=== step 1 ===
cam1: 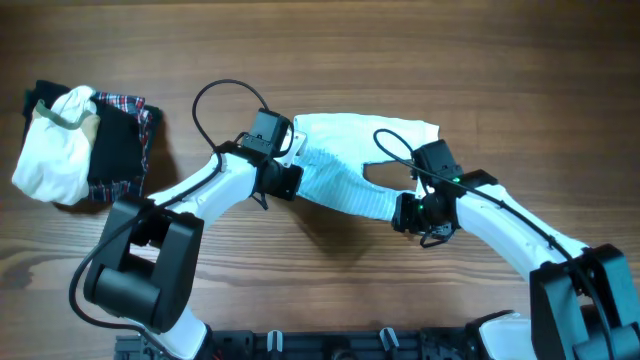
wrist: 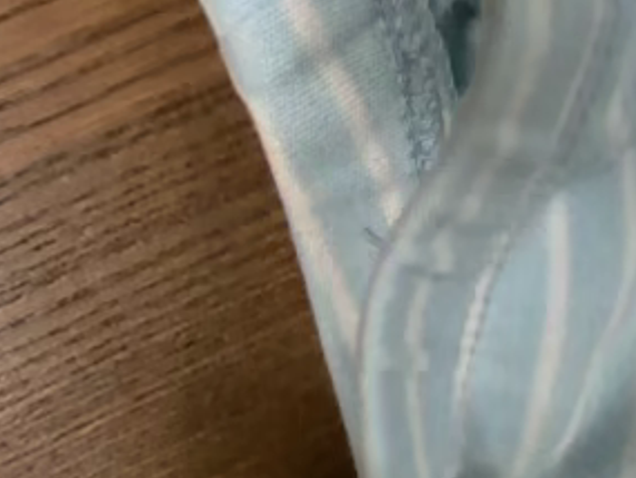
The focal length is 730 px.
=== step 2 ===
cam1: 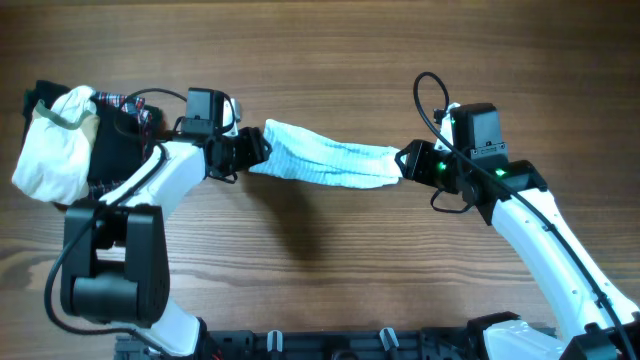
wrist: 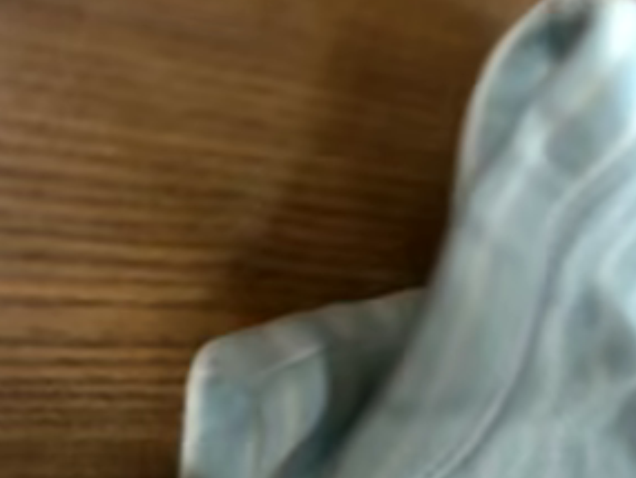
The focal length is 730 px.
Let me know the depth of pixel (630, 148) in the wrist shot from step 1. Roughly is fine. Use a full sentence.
The camera is separated from pixel (630, 148) in the wrist shot from step 1 by 92 mm.

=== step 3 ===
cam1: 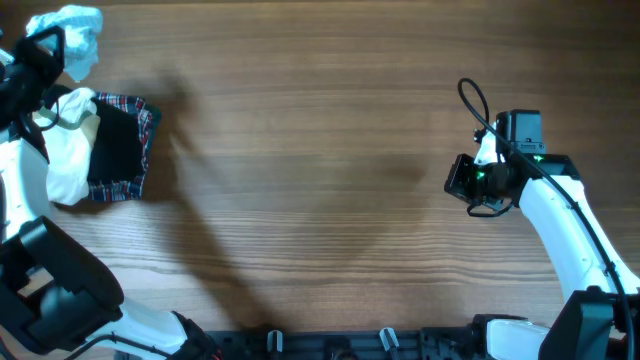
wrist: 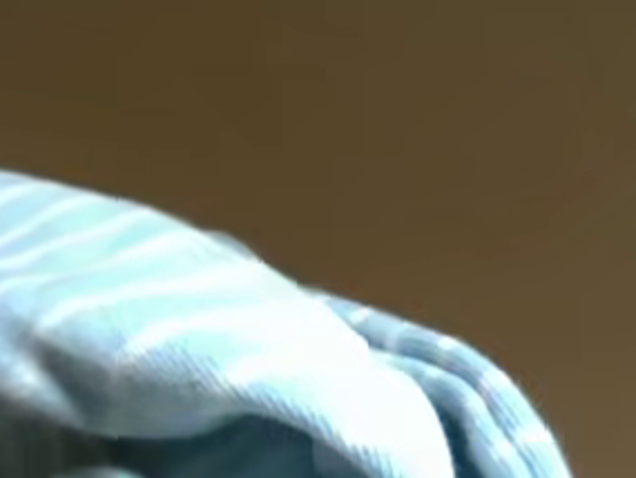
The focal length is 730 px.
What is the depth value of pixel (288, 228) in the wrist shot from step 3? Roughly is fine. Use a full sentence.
The camera's distance to pixel (288, 228) in the wrist shot from step 3 comes out to 412 mm.

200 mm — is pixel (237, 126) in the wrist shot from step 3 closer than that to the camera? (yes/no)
no

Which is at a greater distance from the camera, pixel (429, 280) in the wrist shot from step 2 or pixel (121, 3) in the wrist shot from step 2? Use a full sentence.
From the camera's viewpoint, the farther of pixel (429, 280) in the wrist shot from step 2 and pixel (121, 3) in the wrist shot from step 2 is pixel (429, 280) in the wrist shot from step 2.

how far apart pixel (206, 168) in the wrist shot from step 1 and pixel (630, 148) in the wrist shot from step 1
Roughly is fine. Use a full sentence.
distance from pixel (206, 168) in the wrist shot from step 1 to pixel (630, 148) in the wrist shot from step 1 is roughly 55 mm

